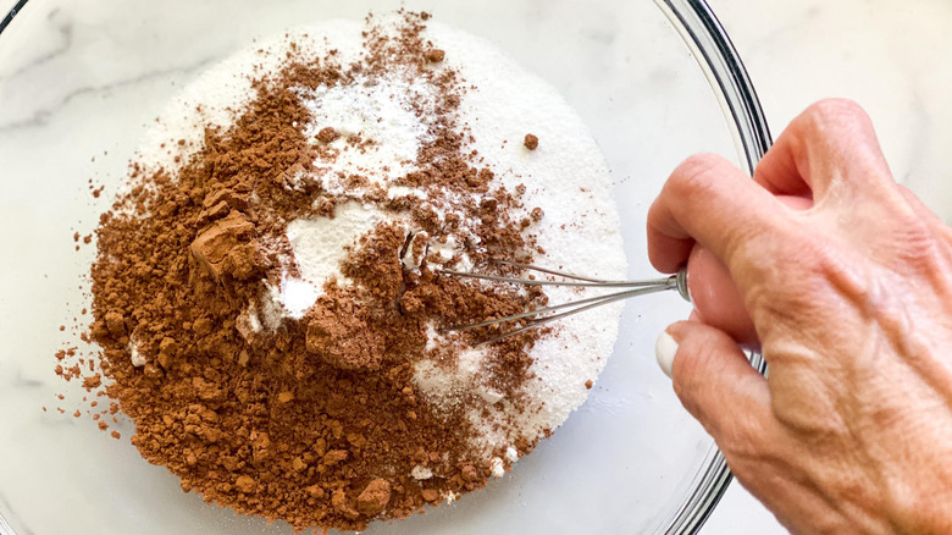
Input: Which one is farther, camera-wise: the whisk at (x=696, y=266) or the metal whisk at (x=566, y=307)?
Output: the metal whisk
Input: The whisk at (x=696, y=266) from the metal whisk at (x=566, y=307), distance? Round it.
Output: approx. 7 cm
